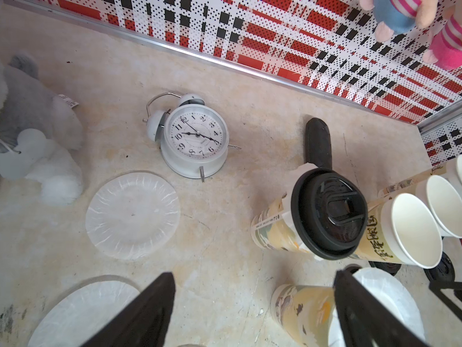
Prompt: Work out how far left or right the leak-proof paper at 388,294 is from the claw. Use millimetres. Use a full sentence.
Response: For the fingers to line up with the leak-proof paper at 388,294, the hand should shift 134 mm right.

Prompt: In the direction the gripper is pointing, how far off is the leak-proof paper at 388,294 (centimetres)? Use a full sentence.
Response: For the fingertips to be even with the leak-proof paper at 388,294, the arm must advance 6 cm.

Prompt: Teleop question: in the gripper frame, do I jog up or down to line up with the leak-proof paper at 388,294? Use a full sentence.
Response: To aim directly at the leak-proof paper at 388,294, the end effector must shift, in its own frame, down.

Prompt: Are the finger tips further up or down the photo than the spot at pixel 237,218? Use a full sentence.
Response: In the photo, the finger tips appear further down.

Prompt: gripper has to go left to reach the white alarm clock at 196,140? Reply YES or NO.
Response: YES

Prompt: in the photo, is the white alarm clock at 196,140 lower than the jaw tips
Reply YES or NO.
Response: NO.

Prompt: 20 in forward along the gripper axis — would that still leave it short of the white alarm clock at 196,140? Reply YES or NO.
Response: NO

